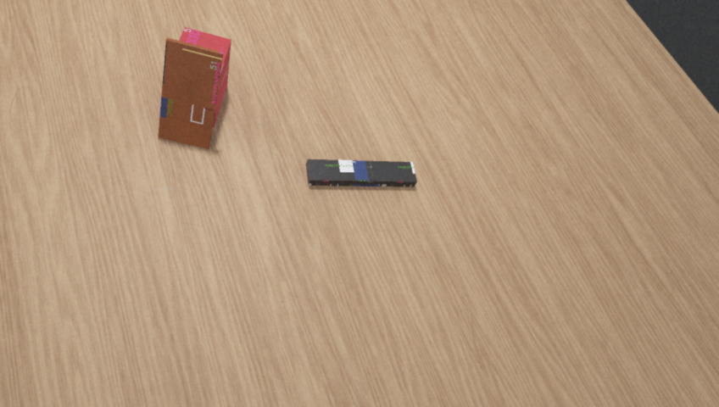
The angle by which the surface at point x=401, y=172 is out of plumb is 90 deg.
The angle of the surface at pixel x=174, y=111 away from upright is 21 deg.
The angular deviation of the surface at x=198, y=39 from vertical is 90 deg.
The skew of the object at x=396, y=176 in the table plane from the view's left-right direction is 9 deg.
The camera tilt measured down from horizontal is 55 deg.
